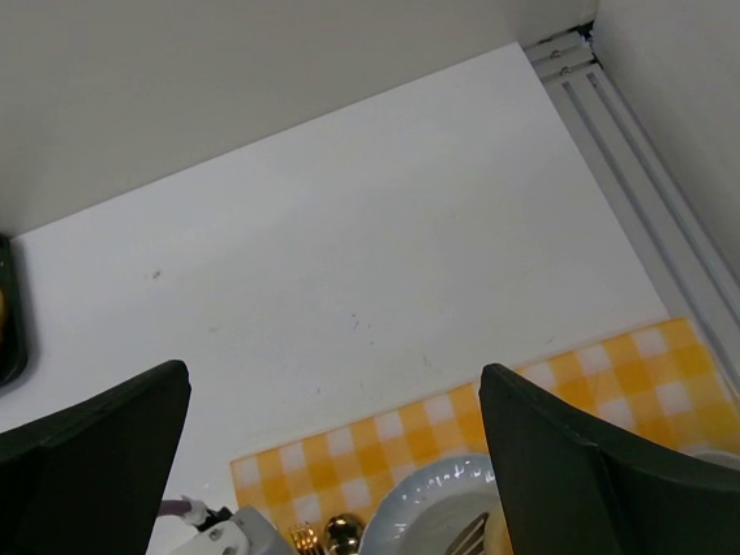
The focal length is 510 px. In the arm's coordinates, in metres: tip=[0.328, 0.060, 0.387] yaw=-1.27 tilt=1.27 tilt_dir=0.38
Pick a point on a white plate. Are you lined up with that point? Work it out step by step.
White plate: pixel (411, 530)
Going straight down, the gripper lands at: (449, 471)
Gap right in the image ~ -0.037 m
Gap up in the image ~ -0.049 m
Image right, in the arm's axes = (cos(yaw), sin(yaw)) = (cos(-1.27), sin(-1.27)) = (0.296, -0.955)
Image up, in the arm's axes = (-sin(yaw), cos(yaw)) = (0.955, 0.296)
Move = gap right * image right + gap up * image up = -0.037 * (0.296, -0.955) + (-0.049) * (0.955, 0.296) = (-0.058, 0.021) m
New position = tip + move = (0.328, 0.060) + (-0.058, 0.021) = (0.270, 0.081) m
Length of the move = sqrt((-0.058)**2 + 0.021**2) = 0.062 m
Lined up (within 0.02 m)? 0.062 >= 0.02, so no
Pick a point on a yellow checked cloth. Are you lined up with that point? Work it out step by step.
Yellow checked cloth: pixel (650, 381)
Going straight down, the gripper lands at: (449, 471)
Gap right in the image ~ 0.179 m
Gap up in the image ~ 0.073 m
Image right, in the arm's axes = (cos(yaw), sin(yaw)) = (cos(-1.27), sin(-1.27)) = (0.296, -0.955)
Image up, in the arm's axes = (-sin(yaw), cos(yaw)) = (0.955, 0.296)
Move = gap right * image right + gap up * image up = 0.179 * (0.296, -0.955) + 0.073 * (0.955, 0.296) = (0.123, -0.149) m
New position = tip + move = (0.328, 0.060) + (0.123, -0.149) = (0.451, -0.089) m
Length of the move = sqrt(0.123**2 + (-0.149)**2) = 0.193 m
Lined up (within 0.02 m)? 0.193 >= 0.02, so no
